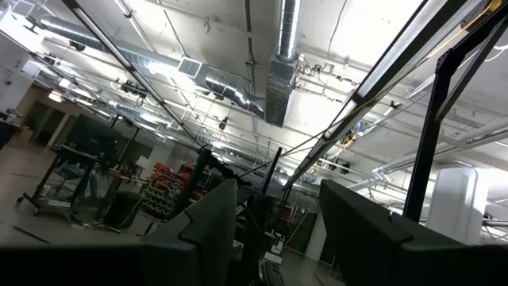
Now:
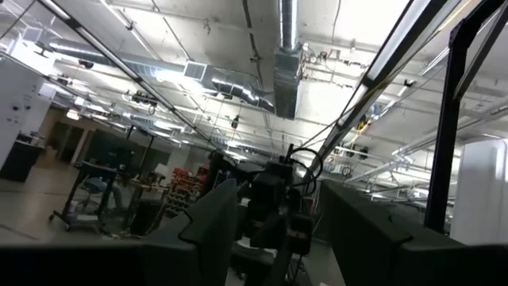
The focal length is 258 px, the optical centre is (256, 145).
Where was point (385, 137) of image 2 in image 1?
[367, 154]
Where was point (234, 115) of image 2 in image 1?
[223, 116]
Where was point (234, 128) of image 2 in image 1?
[221, 129]
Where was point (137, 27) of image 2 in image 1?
[136, 16]
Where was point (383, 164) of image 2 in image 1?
[363, 180]
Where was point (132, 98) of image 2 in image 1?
[121, 87]
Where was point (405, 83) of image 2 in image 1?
[391, 104]
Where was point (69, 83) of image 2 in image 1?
[56, 63]
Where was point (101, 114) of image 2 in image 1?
[86, 99]
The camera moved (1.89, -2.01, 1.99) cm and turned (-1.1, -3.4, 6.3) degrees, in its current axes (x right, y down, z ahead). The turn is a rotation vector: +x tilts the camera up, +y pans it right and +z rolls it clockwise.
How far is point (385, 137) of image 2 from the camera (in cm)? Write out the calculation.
Match in image 1: (367, 154)
Lens distortion: small
Corrected for the turn = (367, 154) rotated by (1.1, 3.4, -6.3) degrees = (386, 136)
Disparity in x = 386 − 385 = 1 px, too small to triangulate
Depth by eye ≈ 420.4 cm
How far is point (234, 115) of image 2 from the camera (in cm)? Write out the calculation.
Match in image 1: (223, 116)
Lens distortion: small
Corrected for the turn = (223, 116) rotated by (1.1, 3.4, -6.3) degrees = (235, 114)
Disparity in x = 235 − 234 = 1 px, too small to triangulate
Depth by eye ≈ 508.6 cm
